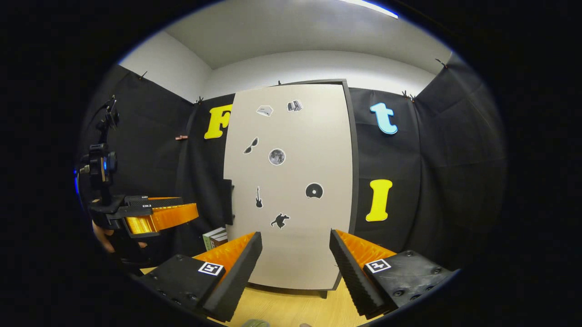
pixel column 238, row 161 camera distance	41.1 cm.
farther one between pixel column 213, row 208 and pixel column 373, row 215	Pixel column 213, row 208.
pixel column 225, row 252 camera range	9.5 cm.
pixel column 412, row 166 depth value	72.2 cm.
depth at pixel column 363, row 113	81.7 cm.
pixel column 412, row 191 depth from viewpoint	70.8 cm.
